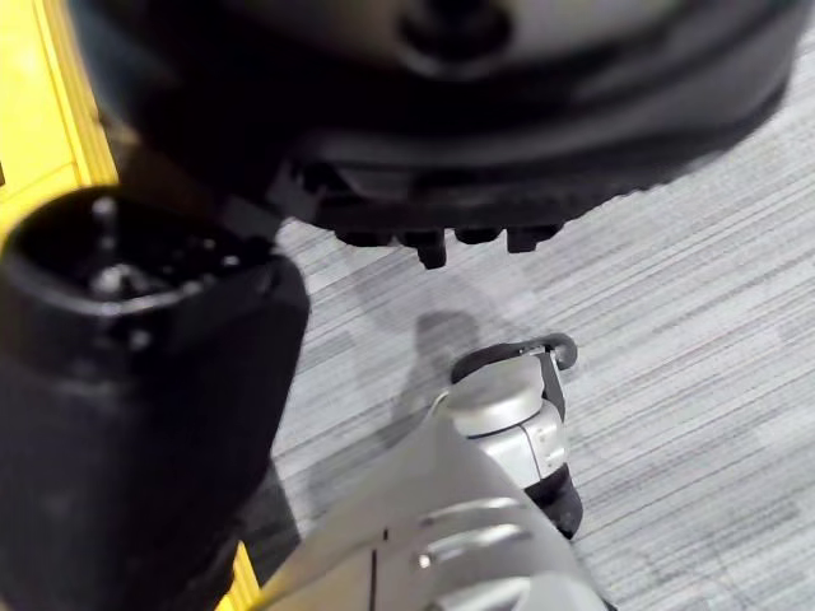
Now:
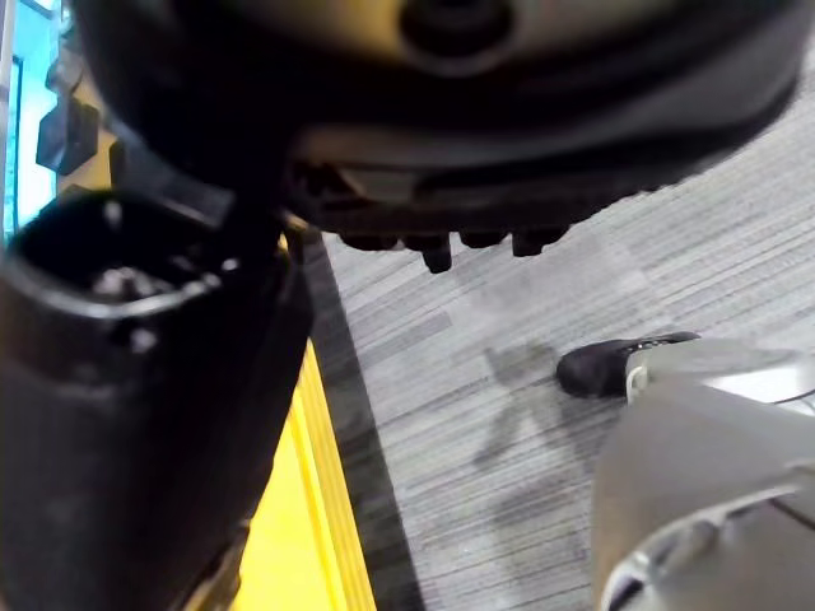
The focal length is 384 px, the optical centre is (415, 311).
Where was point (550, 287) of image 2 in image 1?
[452, 306]
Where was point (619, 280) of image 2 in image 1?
[514, 300]
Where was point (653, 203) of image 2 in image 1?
hidden
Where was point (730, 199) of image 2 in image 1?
[605, 227]
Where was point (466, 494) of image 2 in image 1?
hidden
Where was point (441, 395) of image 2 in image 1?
[347, 418]
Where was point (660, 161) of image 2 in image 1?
on the gripper
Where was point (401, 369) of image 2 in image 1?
[303, 393]
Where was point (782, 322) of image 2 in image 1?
[643, 338]
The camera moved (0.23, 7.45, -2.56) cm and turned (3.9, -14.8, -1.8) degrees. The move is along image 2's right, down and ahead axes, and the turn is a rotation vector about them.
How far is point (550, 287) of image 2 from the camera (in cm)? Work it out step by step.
Same point in image 1: (452, 306)
Lens distortion: small
With the camera's turn undone = (452, 306) rotated by (-3.9, 14.8, 1.8) degrees = (557, 336)
Disparity in y = 336 - 287 = 49 px
Pixels from centre = 336 - 311 = 25 px
Depth = (focal length * move down - pixels from centre * move ahead) / disparity = (384 * 7.45 - 25 * (-2.56)) / 49 = (2860.8 - (-64)) / 49 = 2924.8 / 49 = 59.7 cm
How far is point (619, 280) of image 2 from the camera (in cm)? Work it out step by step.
Same point in image 1: (514, 300)
Lens distortion: small
With the camera's turn undone = (514, 300) rotated by (-3.9, 14.8, 1.8) degrees = (630, 332)
Disparity in y = 332 - 280 = 52 px
Pixels from centre = 332 - 311 = 21 px
Depth = (focal length * move down - pixels from centre * move ahead) / disparity = (384 * 7.45 - 21 * (-2.56)) / 52 = (2860.8 - (-53.76)) / 52 = 2914.56 / 52 = 56.0 cm
